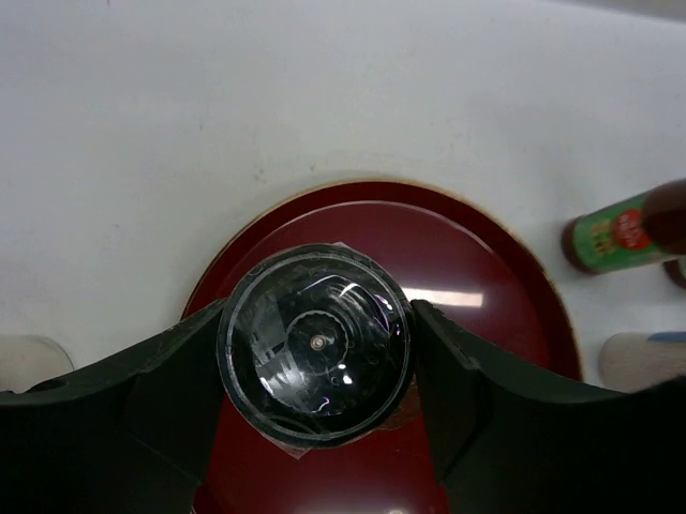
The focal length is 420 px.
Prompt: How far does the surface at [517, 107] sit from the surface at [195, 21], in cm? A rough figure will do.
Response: Looks like 29 centimeters.

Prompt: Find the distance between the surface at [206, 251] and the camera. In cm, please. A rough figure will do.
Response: It's roughly 31 centimeters from the lens.

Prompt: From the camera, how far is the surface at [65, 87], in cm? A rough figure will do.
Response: 32 centimeters, roughly.

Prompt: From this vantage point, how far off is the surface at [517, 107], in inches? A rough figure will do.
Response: Its depth is about 15 inches.

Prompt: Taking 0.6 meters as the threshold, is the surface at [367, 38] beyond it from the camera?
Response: No

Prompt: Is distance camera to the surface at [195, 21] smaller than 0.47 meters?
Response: Yes

